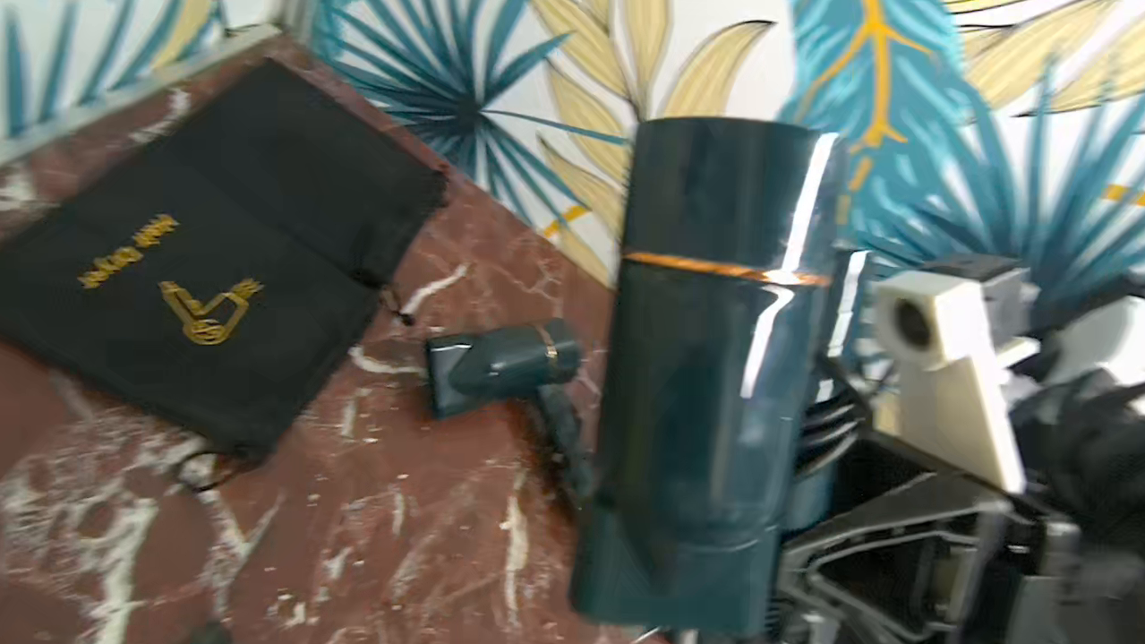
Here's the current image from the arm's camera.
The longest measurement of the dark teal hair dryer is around fifteen centimetres.
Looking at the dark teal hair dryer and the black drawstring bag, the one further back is the black drawstring bag.
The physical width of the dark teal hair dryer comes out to six centimetres.
